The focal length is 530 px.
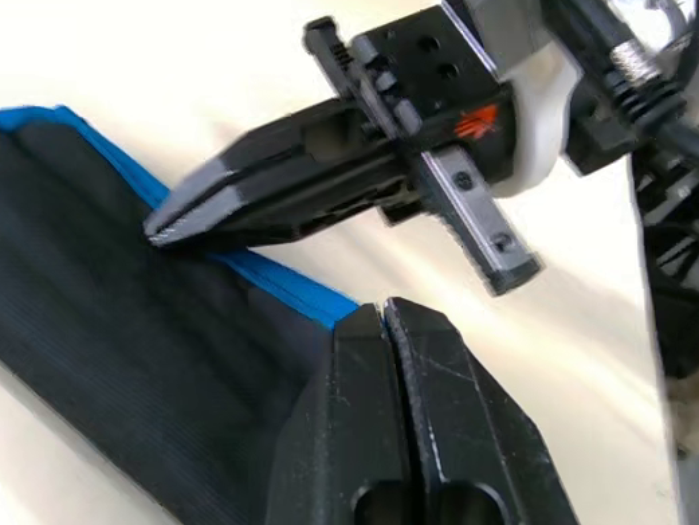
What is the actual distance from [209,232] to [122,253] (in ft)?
0.08

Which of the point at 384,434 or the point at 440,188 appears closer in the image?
the point at 384,434

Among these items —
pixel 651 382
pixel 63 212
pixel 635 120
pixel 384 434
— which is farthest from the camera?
pixel 651 382

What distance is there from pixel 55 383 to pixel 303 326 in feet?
0.23

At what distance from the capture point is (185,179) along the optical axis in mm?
154

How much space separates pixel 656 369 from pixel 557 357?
0.09m

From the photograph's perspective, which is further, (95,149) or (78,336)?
(95,149)

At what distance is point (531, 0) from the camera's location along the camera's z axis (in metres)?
0.12

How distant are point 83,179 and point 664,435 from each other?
10.99 inches

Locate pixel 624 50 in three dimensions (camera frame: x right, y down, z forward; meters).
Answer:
(0.057, -0.044, 0.109)

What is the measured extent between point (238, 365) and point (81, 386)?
0.04 metres

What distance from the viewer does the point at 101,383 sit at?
12.3 centimetres

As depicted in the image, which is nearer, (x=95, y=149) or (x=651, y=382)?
(x=95, y=149)

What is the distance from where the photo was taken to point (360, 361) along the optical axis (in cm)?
7.2

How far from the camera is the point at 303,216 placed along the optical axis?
0.527 feet

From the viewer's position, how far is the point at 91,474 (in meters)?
0.12

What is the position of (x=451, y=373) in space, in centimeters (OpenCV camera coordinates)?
(1.3, 1.5, 6.9)

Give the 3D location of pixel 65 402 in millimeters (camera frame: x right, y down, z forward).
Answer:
(-67, 33, 120)

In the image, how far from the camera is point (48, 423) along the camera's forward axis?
0.392 feet

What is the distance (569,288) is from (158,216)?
23.6 cm

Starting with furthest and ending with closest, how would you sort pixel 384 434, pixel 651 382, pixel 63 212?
pixel 651 382
pixel 63 212
pixel 384 434

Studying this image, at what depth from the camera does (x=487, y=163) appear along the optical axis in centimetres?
16.0

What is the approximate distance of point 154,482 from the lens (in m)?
0.12
